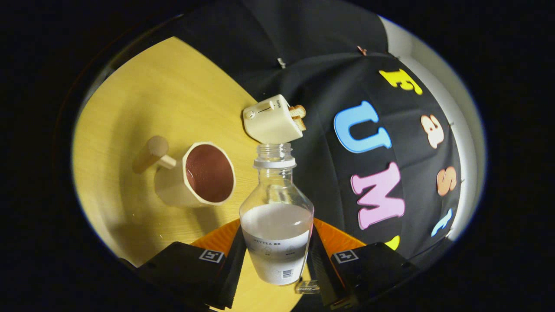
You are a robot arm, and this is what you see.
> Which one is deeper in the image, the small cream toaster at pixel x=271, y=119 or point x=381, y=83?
Point x=381, y=83
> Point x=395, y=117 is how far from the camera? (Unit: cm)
59 cm
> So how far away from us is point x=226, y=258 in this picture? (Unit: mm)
68 mm
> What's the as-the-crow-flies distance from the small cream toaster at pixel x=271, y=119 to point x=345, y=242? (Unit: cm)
41 cm
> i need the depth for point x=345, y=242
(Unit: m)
0.09 m
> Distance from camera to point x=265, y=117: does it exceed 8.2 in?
Yes
